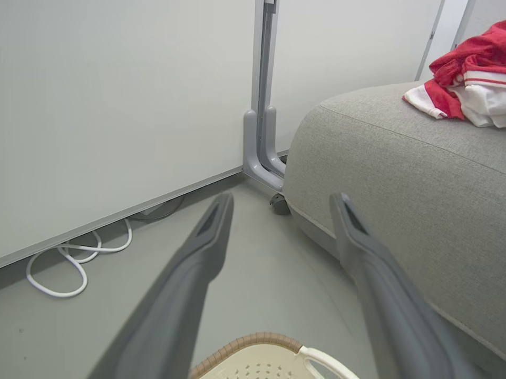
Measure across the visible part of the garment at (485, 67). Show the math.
Real size ~ 13.1 cm
Edge pixels: (476, 36), (503, 127)
Apparent size = sqrt((503 - 476)**2 + (127 - 36)**2) = 95 px
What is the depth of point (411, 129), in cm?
37.2
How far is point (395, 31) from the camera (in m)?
1.024
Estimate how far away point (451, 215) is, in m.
0.324
